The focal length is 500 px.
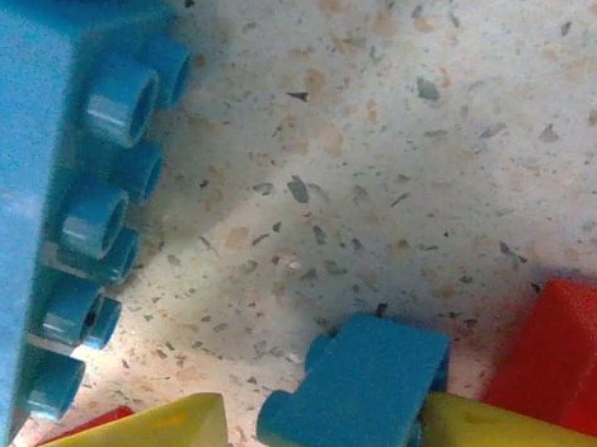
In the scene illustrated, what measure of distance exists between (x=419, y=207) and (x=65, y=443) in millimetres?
66

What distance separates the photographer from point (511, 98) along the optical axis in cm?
7.6

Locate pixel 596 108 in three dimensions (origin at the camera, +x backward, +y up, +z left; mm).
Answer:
(-76, 18, -47)

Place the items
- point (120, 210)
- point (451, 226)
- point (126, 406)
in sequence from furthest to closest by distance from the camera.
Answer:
point (126, 406) → point (451, 226) → point (120, 210)

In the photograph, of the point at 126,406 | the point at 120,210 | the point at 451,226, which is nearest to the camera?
the point at 120,210

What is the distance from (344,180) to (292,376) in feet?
0.150

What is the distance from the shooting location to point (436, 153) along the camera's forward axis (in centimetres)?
8.1

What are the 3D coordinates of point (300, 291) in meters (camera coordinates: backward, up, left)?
(-0.095, -0.013, 0.000)

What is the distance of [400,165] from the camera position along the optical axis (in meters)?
0.083

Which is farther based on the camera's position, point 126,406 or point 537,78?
point 126,406

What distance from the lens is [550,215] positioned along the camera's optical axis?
85 millimetres

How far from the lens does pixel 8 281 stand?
5.9cm

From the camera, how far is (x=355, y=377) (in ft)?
0.267

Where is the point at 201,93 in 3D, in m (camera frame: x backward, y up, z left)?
(-0.079, 0.021, 0.015)

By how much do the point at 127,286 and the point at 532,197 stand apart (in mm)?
76

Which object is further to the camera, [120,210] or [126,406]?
[126,406]

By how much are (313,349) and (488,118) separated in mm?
52

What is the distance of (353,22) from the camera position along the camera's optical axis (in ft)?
0.240

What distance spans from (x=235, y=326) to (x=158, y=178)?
0.119ft

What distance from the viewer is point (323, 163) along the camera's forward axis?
0.083m

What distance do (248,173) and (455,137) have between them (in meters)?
0.035

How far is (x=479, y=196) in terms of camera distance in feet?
0.276

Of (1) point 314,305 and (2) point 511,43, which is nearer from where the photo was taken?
(2) point 511,43
